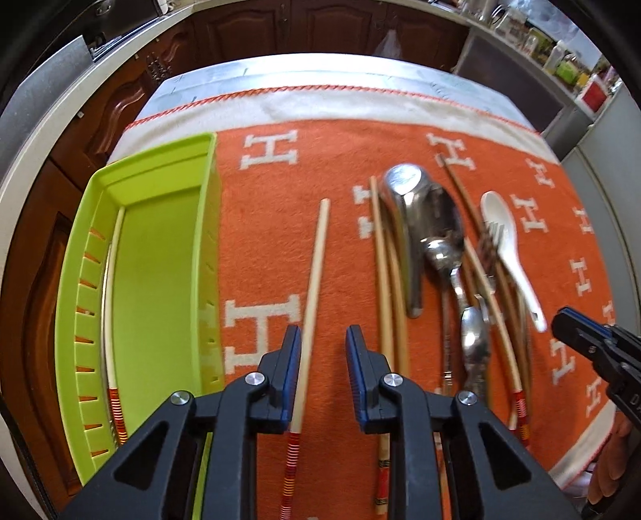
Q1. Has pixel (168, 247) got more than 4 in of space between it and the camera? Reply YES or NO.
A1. YES

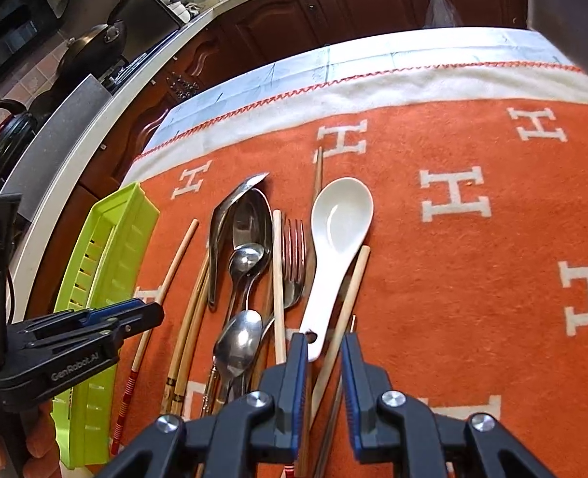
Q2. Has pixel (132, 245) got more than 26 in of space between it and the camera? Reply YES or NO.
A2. NO

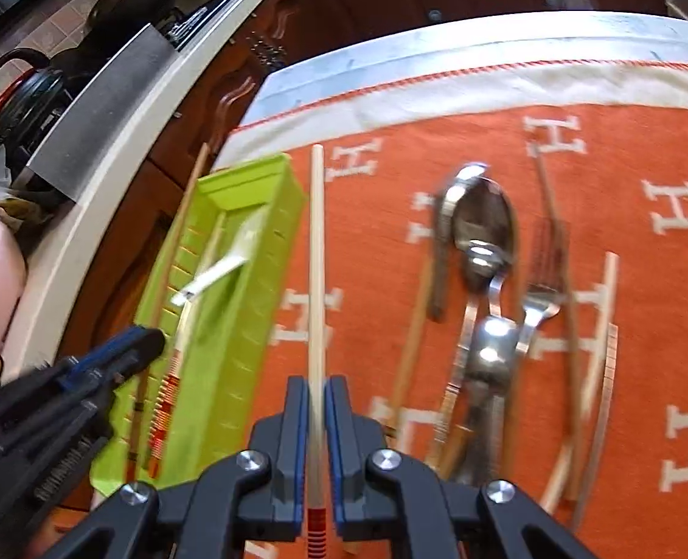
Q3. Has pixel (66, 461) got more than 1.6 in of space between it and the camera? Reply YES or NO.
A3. YES

